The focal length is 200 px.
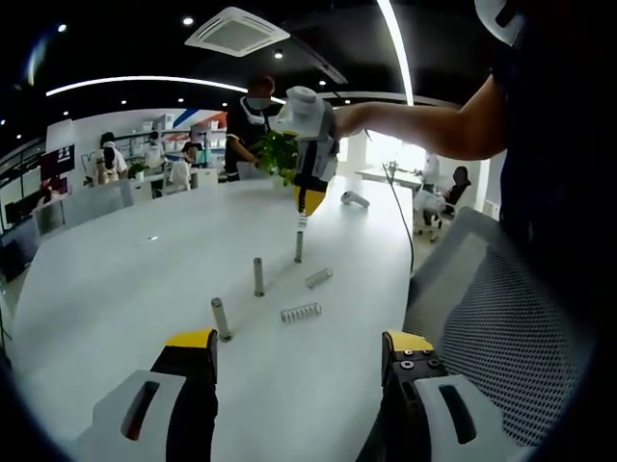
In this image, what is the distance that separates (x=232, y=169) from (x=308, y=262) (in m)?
1.451

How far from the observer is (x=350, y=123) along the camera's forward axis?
0.285 m

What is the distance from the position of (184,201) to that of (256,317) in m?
0.820

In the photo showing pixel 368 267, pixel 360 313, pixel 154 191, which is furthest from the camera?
pixel 154 191

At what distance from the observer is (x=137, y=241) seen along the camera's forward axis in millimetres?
418

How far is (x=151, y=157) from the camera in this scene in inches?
125.25

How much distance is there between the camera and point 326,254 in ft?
1.386

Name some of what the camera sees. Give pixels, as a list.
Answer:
- mesh chair (501,308)

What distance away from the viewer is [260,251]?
1.370ft

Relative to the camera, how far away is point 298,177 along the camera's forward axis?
13.49 inches

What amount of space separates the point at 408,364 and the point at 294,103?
29.6 cm

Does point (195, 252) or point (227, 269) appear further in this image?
point (195, 252)

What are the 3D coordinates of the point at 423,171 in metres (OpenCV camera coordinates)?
(2.256, -1.286, 3.286)

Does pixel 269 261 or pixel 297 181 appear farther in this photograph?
pixel 269 261

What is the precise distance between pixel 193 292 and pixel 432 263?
0.403m

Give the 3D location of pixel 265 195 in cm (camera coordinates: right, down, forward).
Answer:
(-19.6, -21.0, 96.9)

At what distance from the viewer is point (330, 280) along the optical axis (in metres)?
0.337

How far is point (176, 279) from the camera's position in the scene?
298 mm
